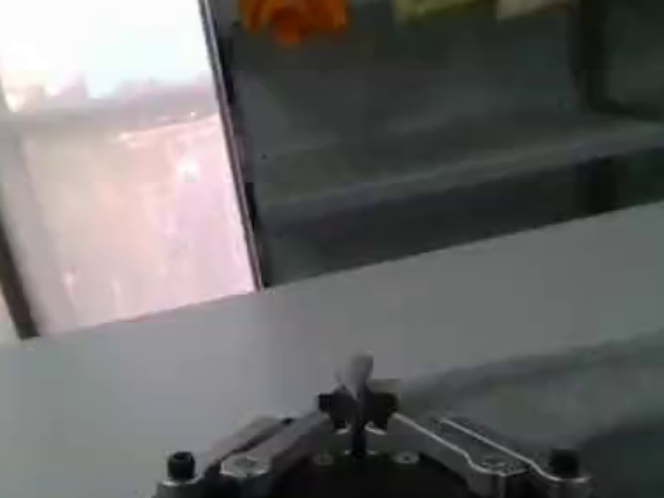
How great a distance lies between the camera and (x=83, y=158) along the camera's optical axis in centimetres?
156.6

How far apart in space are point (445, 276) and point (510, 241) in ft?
0.333

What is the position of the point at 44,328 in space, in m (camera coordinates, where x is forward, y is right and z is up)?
(1.701, -0.862, -0.239)

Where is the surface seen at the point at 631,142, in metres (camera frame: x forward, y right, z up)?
(1.194, 0.611, 0.216)

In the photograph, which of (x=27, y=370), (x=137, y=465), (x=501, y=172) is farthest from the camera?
(x=501, y=172)

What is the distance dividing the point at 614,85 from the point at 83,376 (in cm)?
147.3

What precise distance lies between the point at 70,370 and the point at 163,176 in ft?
4.021

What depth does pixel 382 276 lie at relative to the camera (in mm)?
539

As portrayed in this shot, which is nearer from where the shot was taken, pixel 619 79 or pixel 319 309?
pixel 319 309

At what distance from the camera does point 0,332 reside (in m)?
1.690

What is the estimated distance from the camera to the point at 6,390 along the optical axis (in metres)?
0.436

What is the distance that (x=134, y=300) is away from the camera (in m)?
1.713

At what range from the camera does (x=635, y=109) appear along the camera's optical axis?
1.440 metres

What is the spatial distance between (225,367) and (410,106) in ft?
3.837

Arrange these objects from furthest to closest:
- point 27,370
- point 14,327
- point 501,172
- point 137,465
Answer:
point 14,327, point 501,172, point 27,370, point 137,465

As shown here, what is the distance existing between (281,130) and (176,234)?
477mm

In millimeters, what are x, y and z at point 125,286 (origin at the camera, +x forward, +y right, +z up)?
(1695, -614, -112)

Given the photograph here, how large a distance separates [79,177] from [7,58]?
1.122 ft

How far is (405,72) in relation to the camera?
1.441 meters

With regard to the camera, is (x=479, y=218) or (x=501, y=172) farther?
(x=479, y=218)

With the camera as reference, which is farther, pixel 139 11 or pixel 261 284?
pixel 139 11

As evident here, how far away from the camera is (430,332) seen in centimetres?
43.3

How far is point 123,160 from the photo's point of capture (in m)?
1.582
